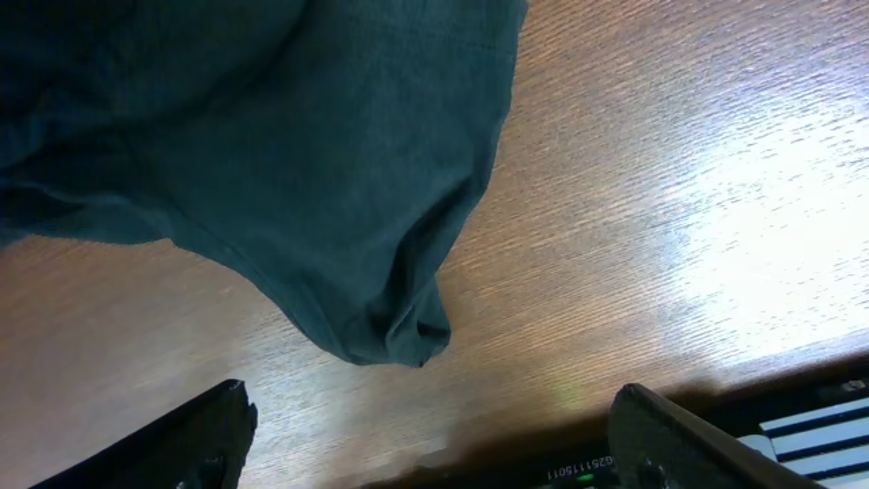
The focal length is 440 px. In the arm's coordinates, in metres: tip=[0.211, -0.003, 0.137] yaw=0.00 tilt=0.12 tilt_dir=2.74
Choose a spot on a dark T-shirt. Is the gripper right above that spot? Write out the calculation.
Dark T-shirt: at (266, 131)
Spot straight below the gripper: (462, 211)
Offset right in the image ≈ -0.096 m
Offset up in the image ≈ 0.039 m
Image right, in the arm's axes = (cos(yaw), sin(yaw)) = (cos(0.00), sin(0.00)) = (1.000, 0.000)
Image up, in the arm's axes = (-sin(yaw), cos(yaw)) = (0.000, 1.000)
Move = offset right × image right + offset up × image up = -0.096 × (1.000, 0.000) + 0.039 × (0.000, 1.000) = (-0.096, 0.039) m
New position = tip + move = (0.211, -0.003) + (-0.096, 0.039) = (0.115, 0.036) m
Length of the move = √((-0.096)² + 0.039²) = 0.104 m
Lined up (within 0.02 m)? 0.104 ≥ 0.02, so no
